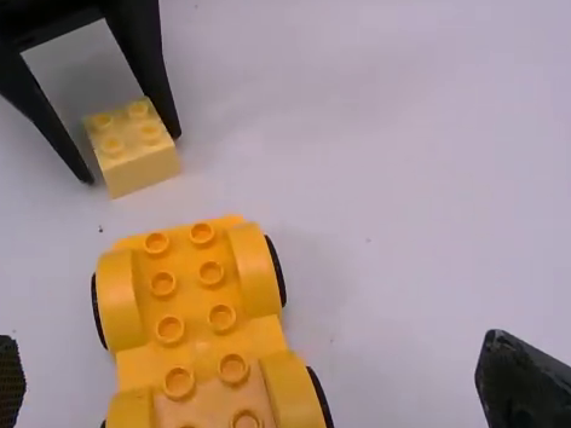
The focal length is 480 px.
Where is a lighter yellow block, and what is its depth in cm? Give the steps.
Location: (134, 146)
Opposite edges: (119, 109), (148, 186)
Span in the image = √((148 - 119)² + (186 - 109)²) = 82 px
Real span ≈ 3.7 cm
Distance from the camera = focal length × real span / span in the image = 480 × 3.7 / 82 = 21.7 cm
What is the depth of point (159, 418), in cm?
13.0
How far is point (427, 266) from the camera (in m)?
0.182
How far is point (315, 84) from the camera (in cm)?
25.2
